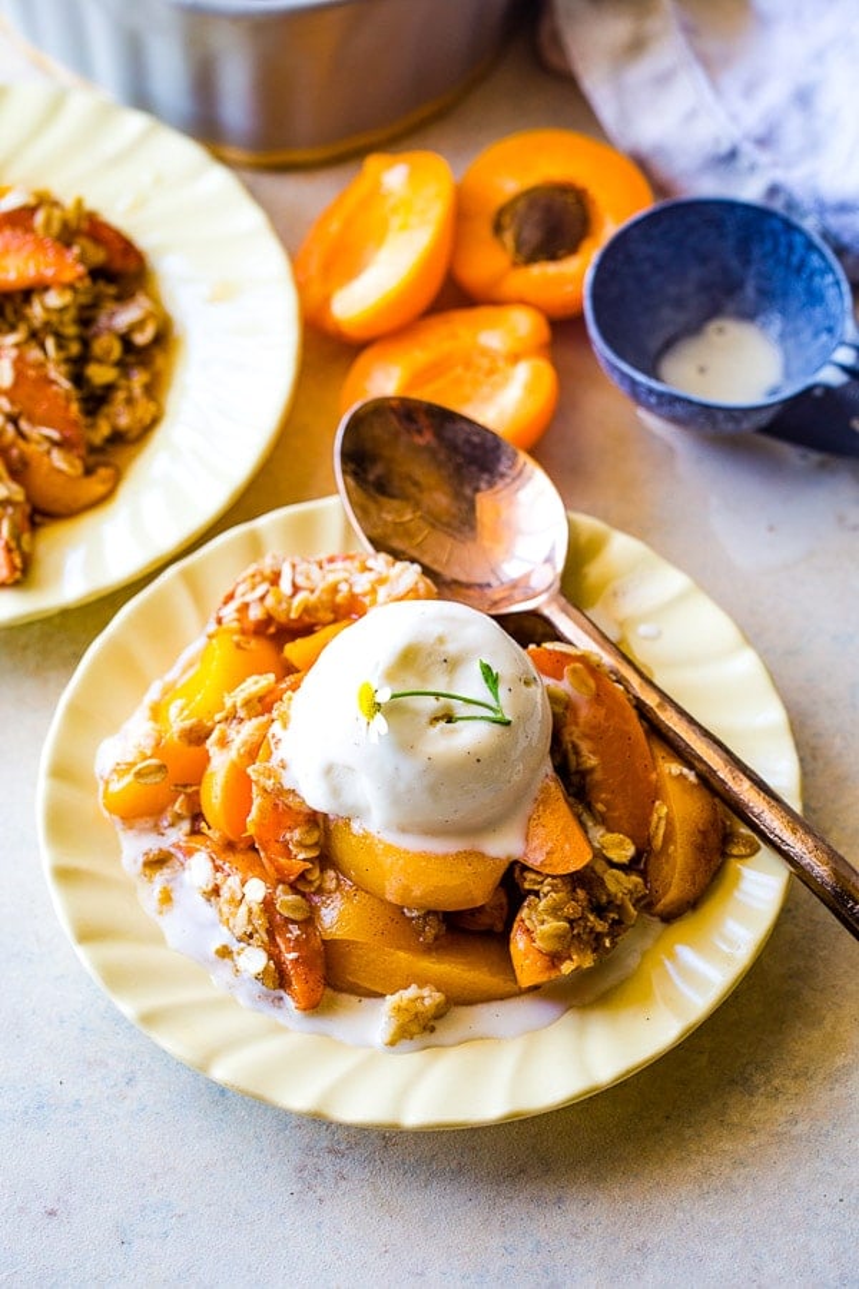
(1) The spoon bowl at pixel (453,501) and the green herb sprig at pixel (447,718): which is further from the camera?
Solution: It would be the spoon bowl.
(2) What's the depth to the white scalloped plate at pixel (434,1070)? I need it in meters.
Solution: I'd say 0.466 m.
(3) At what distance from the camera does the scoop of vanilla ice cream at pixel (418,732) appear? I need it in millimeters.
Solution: The scoop of vanilla ice cream at pixel (418,732) sits about 459 mm away.
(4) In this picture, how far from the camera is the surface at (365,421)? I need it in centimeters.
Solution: The depth is 54.1 cm.
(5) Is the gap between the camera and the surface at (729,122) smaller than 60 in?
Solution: Yes.
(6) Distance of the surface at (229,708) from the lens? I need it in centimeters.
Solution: Roughly 49.2 cm.
